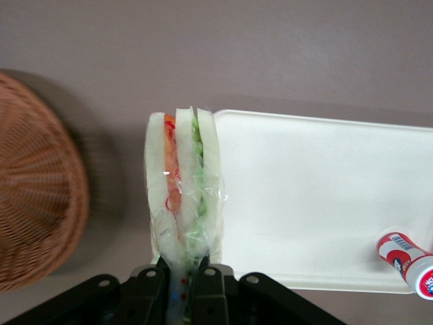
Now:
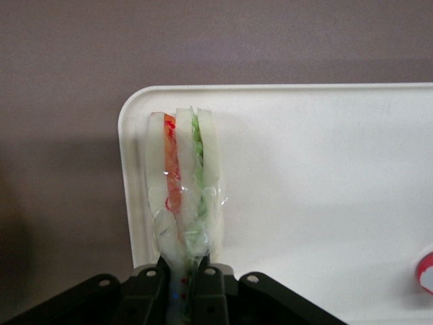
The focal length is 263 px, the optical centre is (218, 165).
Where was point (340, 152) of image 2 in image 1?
[336, 162]
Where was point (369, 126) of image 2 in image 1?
[356, 147]
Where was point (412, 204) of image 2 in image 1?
[379, 200]
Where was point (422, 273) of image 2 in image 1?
[380, 246]
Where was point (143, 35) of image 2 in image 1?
[223, 77]
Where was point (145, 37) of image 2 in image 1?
[225, 79]
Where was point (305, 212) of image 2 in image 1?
[310, 199]
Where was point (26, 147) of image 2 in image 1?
[137, 139]
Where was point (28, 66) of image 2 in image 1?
[149, 89]
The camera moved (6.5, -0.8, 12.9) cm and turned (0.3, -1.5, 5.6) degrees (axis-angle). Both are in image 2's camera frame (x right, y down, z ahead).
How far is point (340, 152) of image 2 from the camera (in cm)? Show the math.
Match in image 1: (336, 162)
Lens distortion: small
With the camera's turn undone = (336, 162) rotated by (-0.3, 1.5, -5.6) degrees = (344, 151)
Shift in x = 344 - 340 = 4 px, too small to triangulate
Estimated depth ≈ 23.5 cm
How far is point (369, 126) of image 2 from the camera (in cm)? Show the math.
Match in image 1: (356, 147)
Lens distortion: small
With the camera's turn undone = (356, 147) rotated by (-0.3, 1.5, -5.6) degrees = (362, 134)
Shift in y = 134 - 126 = 8 px, too small to triangulate
Estimated depth ≈ 23.0 cm
